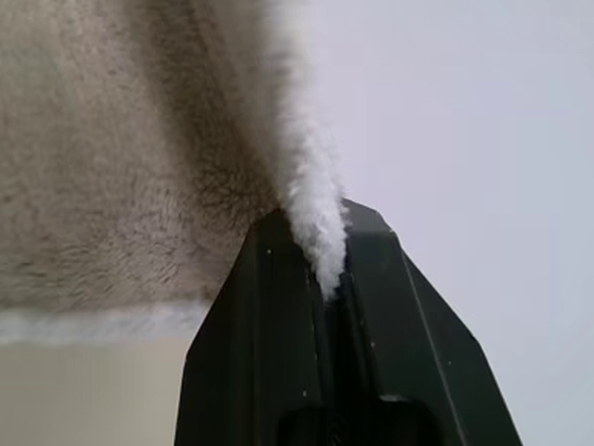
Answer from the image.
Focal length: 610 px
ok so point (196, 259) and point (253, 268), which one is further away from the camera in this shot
point (196, 259)
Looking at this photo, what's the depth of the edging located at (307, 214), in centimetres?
7.9 cm
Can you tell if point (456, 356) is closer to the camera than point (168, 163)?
yes
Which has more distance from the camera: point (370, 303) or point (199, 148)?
point (199, 148)
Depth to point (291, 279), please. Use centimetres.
7.0 cm
